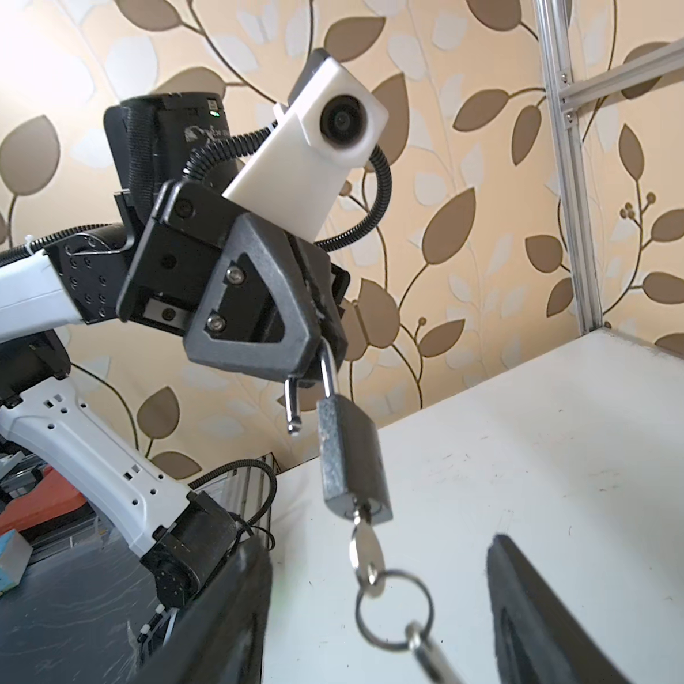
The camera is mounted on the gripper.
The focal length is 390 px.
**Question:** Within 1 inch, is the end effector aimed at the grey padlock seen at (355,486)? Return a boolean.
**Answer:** True

